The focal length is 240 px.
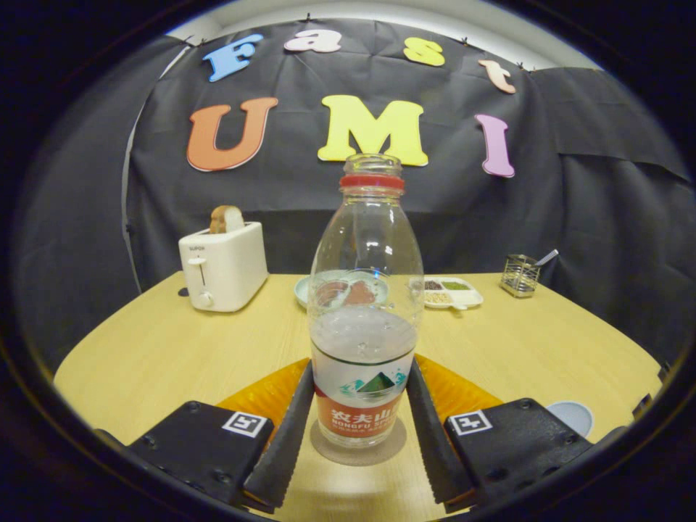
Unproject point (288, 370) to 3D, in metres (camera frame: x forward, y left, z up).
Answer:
(0.121, 0.035, -0.072)

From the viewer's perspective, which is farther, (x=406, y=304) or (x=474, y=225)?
(x=474, y=225)

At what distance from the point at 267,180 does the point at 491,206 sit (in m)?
0.75

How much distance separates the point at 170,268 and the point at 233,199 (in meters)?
0.41

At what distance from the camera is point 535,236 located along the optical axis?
70.2 centimetres

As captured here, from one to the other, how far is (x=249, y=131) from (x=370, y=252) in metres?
0.82

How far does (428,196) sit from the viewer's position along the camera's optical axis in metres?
0.70

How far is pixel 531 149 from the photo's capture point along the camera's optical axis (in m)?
0.62

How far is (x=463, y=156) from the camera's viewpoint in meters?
0.66

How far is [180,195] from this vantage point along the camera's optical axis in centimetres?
68.9

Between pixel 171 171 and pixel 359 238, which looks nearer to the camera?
pixel 359 238

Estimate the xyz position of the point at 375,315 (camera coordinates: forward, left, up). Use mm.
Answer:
(96, -11, -26)

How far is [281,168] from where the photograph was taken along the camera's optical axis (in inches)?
27.05

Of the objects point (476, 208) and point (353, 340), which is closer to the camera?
point (353, 340)

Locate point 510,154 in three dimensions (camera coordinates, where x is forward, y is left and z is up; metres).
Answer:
(0.643, -0.590, 0.464)

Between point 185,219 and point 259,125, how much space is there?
457mm

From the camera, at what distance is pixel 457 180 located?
0.68m

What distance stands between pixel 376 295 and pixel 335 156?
70.2cm

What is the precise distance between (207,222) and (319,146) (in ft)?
1.56

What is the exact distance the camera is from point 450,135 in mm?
654

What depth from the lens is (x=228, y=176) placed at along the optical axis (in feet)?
2.25
